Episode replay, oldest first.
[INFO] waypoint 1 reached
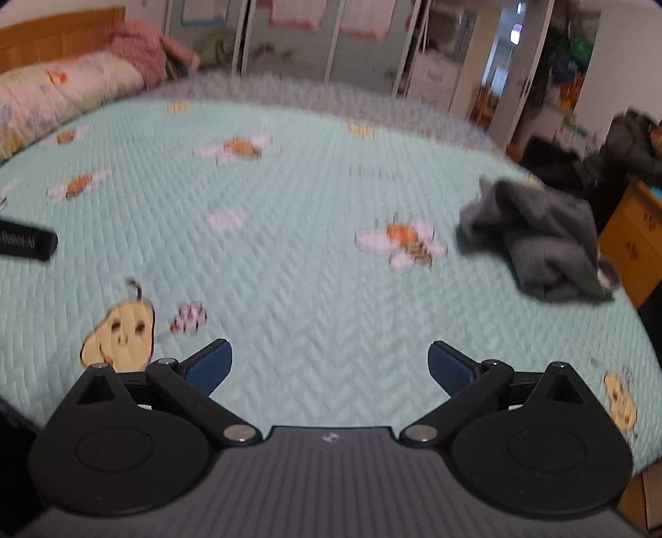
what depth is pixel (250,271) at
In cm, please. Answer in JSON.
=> {"value_cm": 33.7}
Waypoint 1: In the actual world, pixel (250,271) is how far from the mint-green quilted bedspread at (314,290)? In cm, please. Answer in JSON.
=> {"value_cm": 7.4}
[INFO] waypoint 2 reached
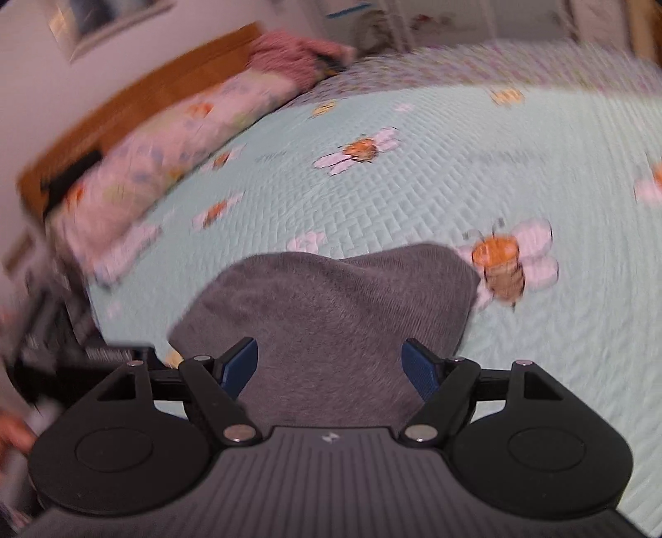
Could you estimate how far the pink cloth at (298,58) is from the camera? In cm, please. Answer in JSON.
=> {"value_cm": 121.3}
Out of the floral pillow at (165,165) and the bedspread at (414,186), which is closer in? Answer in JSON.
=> {"value": "bedspread"}
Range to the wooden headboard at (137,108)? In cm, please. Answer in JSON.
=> {"value_cm": 117.6}
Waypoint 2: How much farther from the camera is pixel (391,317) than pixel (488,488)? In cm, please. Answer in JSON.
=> {"value_cm": 18.6}
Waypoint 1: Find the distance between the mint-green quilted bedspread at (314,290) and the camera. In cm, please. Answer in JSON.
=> {"value_cm": 33.4}
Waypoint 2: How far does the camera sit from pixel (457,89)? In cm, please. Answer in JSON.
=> {"value_cm": 65.6}
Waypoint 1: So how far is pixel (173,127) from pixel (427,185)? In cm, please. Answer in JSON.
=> {"value_cm": 63.9}
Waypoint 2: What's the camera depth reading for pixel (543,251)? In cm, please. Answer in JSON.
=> {"value_cm": 25.7}
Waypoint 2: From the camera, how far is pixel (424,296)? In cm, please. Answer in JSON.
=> {"value_cm": 22.8}
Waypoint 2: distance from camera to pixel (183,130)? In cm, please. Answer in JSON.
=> {"value_cm": 92.6}
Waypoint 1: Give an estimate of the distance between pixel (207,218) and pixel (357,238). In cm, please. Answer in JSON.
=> {"value_cm": 20.9}
